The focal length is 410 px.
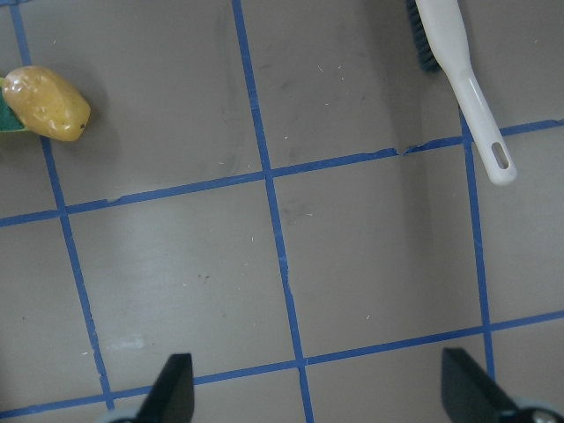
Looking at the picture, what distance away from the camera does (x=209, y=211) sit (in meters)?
0.48

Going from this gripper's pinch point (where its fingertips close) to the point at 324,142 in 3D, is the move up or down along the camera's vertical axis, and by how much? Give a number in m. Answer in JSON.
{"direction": "up", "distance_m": 0.140}

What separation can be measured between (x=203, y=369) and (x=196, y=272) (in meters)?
0.12

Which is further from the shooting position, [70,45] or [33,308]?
[33,308]

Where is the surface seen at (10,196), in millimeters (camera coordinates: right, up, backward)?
(-317, 19, -474)

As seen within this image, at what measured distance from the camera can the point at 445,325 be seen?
51.1 cm

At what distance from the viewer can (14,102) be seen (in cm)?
41.8

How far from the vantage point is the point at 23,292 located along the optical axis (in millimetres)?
490

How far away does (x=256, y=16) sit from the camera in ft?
1.48

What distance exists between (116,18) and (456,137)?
1.335ft

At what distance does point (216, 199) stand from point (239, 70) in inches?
5.88

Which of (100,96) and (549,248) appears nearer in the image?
(100,96)

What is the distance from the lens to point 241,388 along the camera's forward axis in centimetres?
51.6

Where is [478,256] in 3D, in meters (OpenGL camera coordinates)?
(0.238, -0.054, -0.499)

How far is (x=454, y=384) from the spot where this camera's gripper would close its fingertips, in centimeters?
5.1

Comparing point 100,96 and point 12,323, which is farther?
point 12,323

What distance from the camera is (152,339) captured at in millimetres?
503

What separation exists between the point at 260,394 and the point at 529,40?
0.53 meters

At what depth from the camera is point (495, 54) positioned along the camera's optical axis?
1.524 ft

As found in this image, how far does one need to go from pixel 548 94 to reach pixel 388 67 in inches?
7.54

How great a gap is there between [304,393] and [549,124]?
441mm

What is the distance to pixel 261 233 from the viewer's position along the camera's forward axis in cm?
48.8

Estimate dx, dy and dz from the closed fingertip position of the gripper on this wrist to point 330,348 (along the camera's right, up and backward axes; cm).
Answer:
(4.8, -11.2, -35.1)

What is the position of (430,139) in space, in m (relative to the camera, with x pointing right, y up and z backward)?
(0.172, 0.086, -0.477)

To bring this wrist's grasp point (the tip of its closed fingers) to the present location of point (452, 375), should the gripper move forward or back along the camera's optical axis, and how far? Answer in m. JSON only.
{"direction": "back", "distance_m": 0.025}
